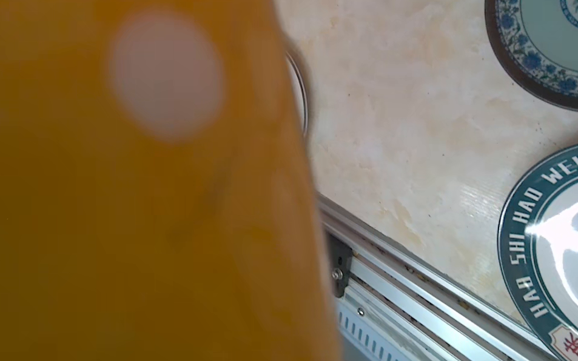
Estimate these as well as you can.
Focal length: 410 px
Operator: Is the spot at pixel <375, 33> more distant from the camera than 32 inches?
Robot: Nope
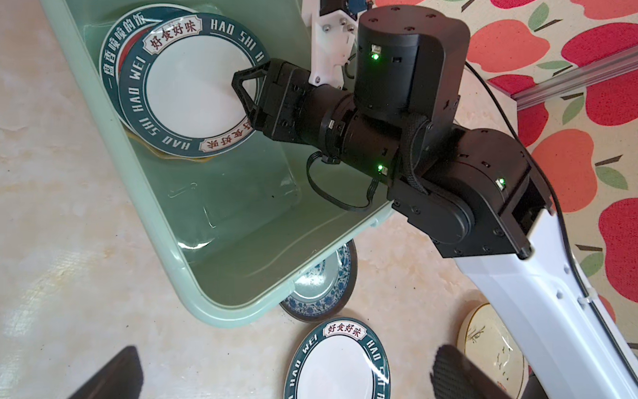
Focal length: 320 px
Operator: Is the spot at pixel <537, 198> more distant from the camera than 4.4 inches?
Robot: Yep
